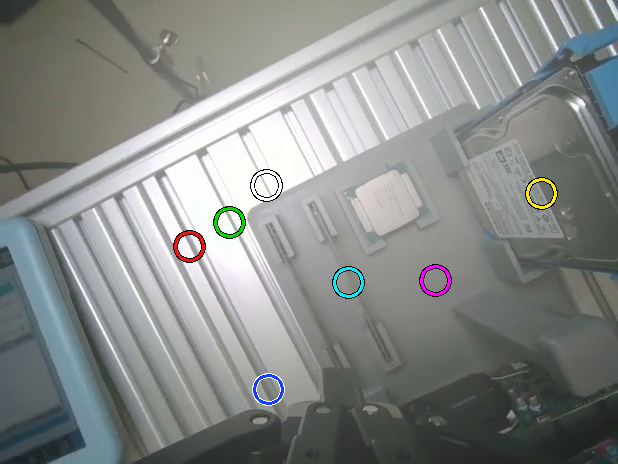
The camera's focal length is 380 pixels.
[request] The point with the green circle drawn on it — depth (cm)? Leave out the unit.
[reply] 31.8
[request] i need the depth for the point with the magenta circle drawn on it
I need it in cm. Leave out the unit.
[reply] 30.7
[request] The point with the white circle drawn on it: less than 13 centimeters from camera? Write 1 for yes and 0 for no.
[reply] 0
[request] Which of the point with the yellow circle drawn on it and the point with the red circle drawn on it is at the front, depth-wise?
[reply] point with the yellow circle drawn on it
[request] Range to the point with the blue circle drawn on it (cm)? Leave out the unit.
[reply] 31.7
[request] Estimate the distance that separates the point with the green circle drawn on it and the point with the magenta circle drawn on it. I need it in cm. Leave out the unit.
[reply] 17.5
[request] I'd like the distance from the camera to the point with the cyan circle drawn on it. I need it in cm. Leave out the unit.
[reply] 30.7
